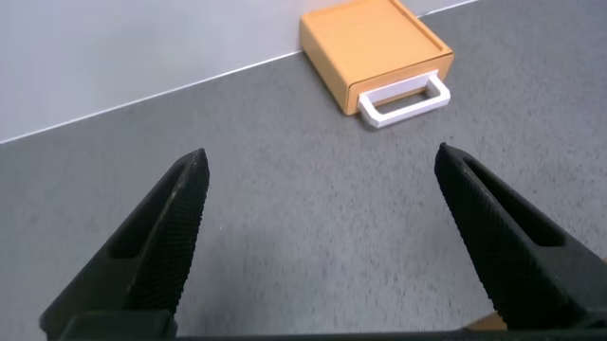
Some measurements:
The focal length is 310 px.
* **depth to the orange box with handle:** 53.3 cm.
